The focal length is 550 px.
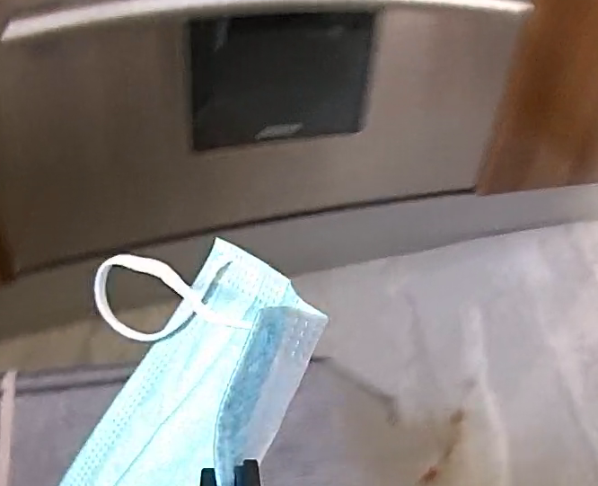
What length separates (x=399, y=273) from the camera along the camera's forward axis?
757 millimetres

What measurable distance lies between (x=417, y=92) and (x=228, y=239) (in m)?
0.28

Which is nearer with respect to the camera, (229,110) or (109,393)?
(109,393)

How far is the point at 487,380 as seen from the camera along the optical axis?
0.64m

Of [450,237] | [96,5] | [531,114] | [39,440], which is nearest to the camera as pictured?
[39,440]

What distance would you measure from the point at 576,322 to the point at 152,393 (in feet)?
2.42

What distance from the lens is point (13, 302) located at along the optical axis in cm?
57.0

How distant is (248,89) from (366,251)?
1.041 ft

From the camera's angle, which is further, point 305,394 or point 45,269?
point 45,269

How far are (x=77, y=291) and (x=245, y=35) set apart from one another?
0.34 meters

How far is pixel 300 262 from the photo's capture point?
28.30 inches

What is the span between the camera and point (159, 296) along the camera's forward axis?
2.166ft

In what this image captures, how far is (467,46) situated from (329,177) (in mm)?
221

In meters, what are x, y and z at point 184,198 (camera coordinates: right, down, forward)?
(-0.119, -0.049, 0.576)

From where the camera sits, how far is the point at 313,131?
57.8 cm

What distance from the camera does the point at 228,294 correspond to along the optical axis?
0.502ft

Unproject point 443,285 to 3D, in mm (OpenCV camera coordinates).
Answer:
(200, 53, 749)

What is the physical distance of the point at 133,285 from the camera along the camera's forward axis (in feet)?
2.08

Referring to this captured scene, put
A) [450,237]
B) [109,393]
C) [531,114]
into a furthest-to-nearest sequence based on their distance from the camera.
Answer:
[450,237] > [531,114] > [109,393]

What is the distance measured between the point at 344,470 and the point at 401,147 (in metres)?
0.43

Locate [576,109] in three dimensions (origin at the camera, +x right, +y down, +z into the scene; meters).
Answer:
(0.390, -0.202, 0.696)

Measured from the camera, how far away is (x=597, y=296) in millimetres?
777

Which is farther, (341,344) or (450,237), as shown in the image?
(450,237)
